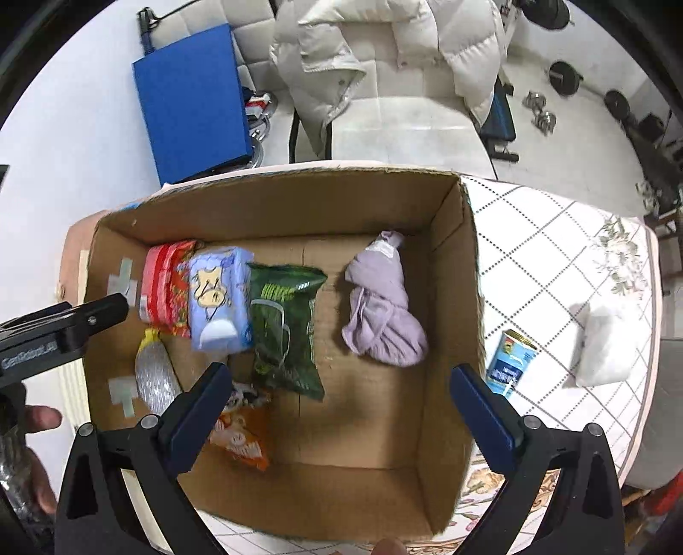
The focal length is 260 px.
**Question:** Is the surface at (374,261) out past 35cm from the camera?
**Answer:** No

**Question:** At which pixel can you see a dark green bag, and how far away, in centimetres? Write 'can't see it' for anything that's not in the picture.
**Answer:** (283,324), 20cm

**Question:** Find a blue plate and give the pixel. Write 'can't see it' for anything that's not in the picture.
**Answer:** can't see it

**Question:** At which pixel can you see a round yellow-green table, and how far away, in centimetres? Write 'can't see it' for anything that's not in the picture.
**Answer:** can't see it

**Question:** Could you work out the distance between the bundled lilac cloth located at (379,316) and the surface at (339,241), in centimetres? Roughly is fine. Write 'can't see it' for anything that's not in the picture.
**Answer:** About 9cm

